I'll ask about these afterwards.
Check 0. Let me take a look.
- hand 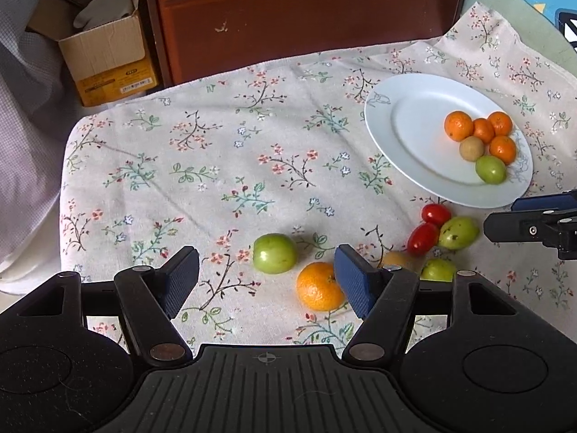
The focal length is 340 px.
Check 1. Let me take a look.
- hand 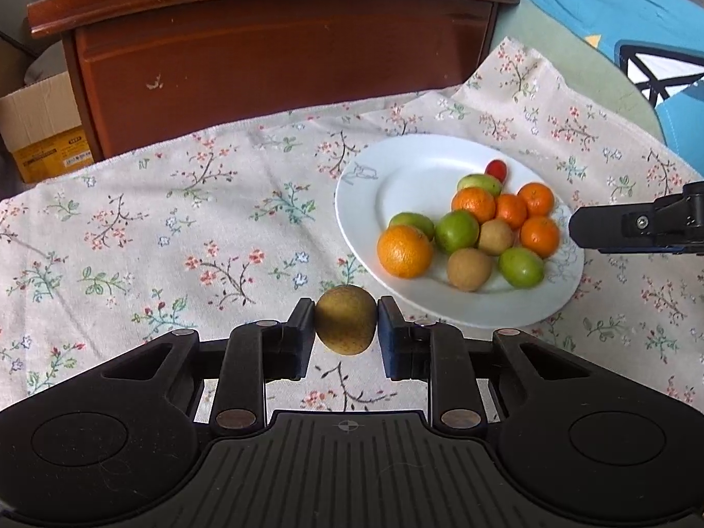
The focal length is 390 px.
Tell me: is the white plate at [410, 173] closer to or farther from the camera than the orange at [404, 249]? farther
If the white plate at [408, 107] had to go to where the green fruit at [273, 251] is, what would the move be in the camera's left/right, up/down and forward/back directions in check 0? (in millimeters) left by 155, down by 127 and back by 134
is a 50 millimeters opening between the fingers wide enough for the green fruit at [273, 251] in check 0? Yes
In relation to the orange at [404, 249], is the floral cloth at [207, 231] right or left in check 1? left
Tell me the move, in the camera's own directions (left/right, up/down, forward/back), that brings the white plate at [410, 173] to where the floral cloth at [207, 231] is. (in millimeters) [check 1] left by 154, down by 48 and back by 63
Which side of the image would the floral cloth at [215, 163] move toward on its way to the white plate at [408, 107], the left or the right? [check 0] right
